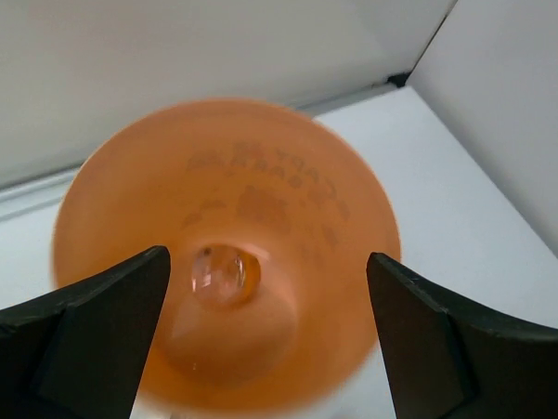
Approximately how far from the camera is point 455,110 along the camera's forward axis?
68.6cm

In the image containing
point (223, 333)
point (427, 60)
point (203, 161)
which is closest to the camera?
point (203, 161)

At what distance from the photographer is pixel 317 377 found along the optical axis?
0.882 feet

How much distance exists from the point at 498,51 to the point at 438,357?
2.150 feet

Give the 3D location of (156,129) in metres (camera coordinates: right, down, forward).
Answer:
(-0.098, -0.063, 0.291)

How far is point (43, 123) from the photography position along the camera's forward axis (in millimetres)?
421

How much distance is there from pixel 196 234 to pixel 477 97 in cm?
54.1

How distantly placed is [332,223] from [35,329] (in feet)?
0.965

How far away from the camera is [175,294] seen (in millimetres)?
427

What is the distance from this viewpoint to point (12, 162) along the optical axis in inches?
17.54

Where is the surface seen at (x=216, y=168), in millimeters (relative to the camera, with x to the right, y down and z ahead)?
(-62, -41, 368)

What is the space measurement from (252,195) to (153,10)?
21.5cm

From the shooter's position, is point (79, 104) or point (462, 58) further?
point (462, 58)

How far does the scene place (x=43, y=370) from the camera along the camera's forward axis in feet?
0.238

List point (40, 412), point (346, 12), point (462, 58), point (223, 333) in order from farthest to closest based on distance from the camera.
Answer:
point (462, 58) → point (346, 12) → point (223, 333) → point (40, 412)

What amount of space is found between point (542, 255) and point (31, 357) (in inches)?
27.83

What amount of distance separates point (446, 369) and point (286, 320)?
381 mm

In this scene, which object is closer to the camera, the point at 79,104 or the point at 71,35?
the point at 71,35

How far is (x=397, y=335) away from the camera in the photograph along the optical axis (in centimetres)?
10.9

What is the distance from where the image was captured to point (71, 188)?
0.766 feet

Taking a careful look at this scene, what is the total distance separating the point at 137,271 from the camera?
0.119 metres

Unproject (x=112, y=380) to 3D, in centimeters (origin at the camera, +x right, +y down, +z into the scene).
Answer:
(-4.7, 4.9, 10.2)

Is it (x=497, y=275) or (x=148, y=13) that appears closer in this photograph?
(x=148, y=13)
